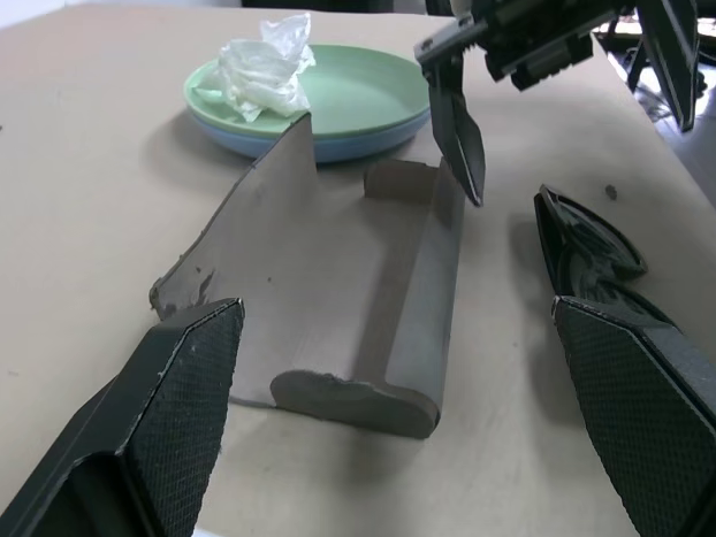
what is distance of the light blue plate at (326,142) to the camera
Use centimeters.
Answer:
25.6
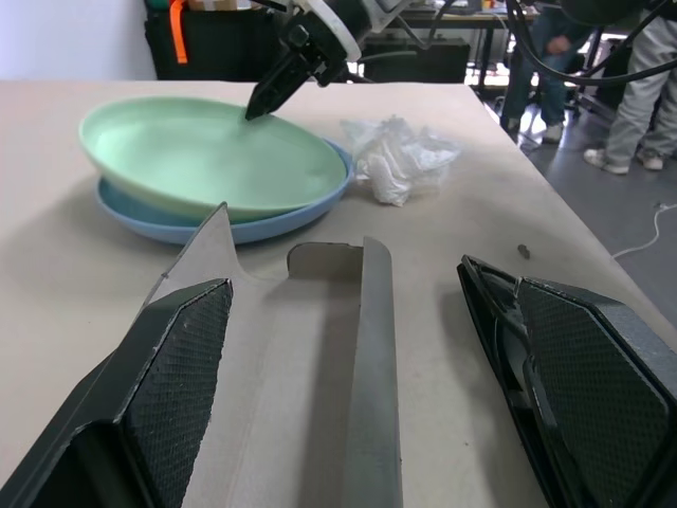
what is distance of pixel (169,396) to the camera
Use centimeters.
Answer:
6.6
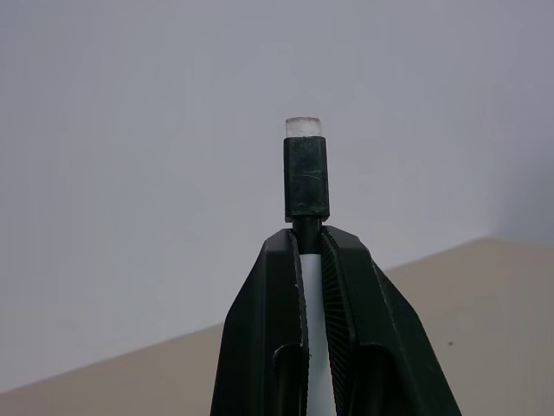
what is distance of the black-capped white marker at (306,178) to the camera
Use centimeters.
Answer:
9.9
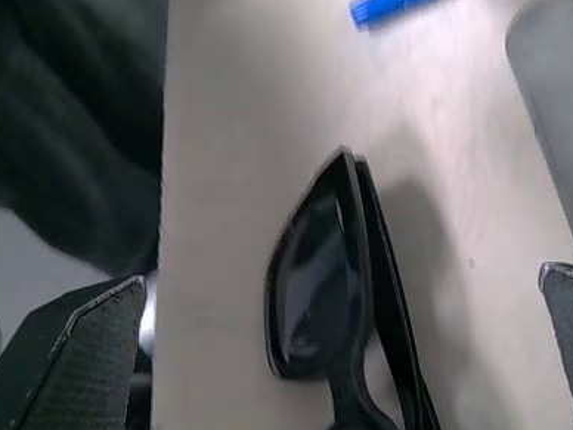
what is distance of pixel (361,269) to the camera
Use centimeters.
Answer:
13.8
